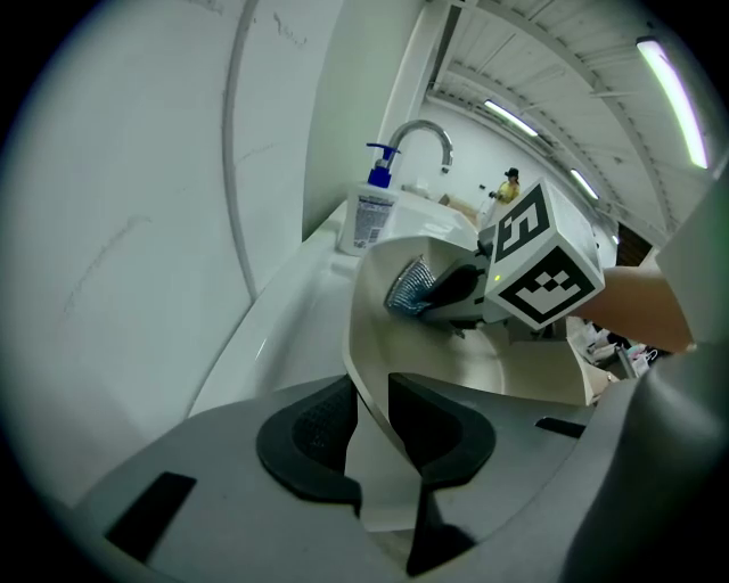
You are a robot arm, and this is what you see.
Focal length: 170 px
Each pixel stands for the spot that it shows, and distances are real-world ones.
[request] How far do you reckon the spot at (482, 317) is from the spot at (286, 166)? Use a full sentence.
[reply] A string stretched from the spot at (482, 317) to the spot at (286, 166) would measure 21.6 cm.
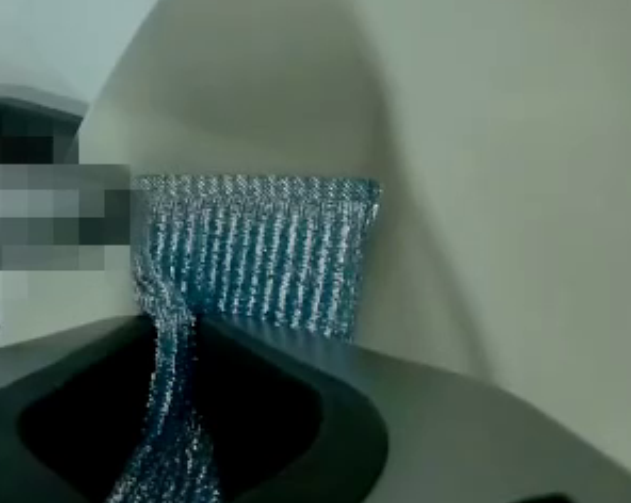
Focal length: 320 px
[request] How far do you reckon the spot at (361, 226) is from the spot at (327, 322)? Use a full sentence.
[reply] A string stretched from the spot at (361, 226) to the spot at (327, 322) would measure 3.6 cm.
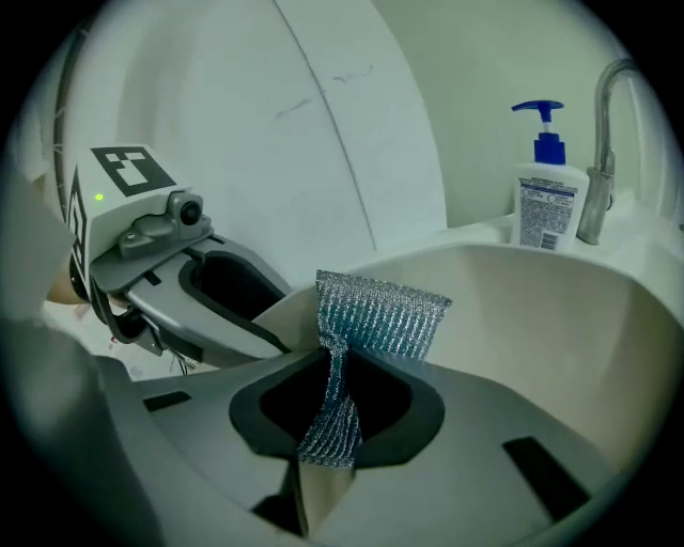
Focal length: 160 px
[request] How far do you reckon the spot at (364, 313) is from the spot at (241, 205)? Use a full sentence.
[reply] A string stretched from the spot at (364, 313) to the spot at (241, 205) would measure 21.1 cm.
